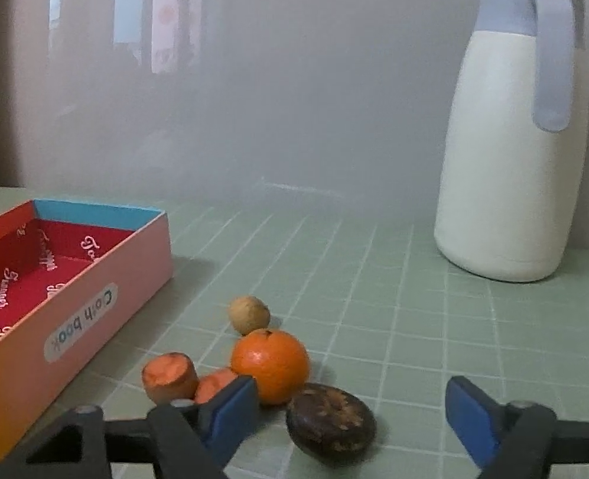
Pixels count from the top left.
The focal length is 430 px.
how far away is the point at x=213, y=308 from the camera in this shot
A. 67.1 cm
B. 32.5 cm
B

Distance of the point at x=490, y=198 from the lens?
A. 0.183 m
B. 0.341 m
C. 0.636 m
B

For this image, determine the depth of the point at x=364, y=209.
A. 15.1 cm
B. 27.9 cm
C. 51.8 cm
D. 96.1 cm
C

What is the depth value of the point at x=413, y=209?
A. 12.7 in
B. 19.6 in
B

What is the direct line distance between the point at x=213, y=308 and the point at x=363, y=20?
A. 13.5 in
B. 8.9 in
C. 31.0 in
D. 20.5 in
A

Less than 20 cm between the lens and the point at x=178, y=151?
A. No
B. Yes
A

